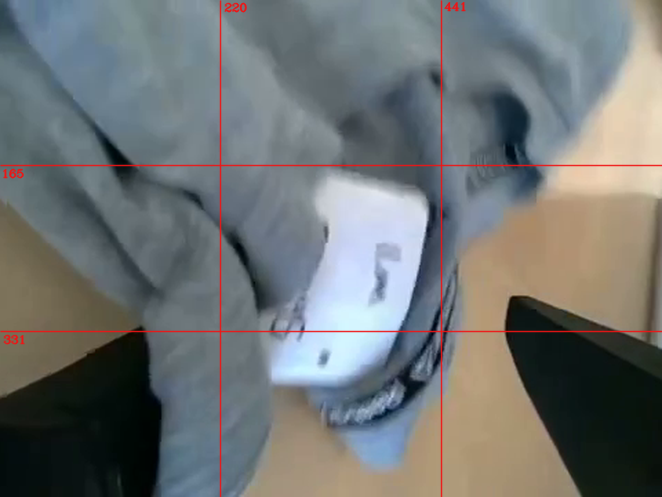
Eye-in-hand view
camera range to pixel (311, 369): 10 centimeters
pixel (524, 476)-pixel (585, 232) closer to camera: Pixel (524, 476)
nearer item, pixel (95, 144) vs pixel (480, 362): Pixel (95, 144)
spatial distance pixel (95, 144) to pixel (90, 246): 2 centimeters
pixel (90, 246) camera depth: 8 centimeters
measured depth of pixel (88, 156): 7 centimeters
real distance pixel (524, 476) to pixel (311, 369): 14 centimeters
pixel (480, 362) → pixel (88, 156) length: 15 centimeters
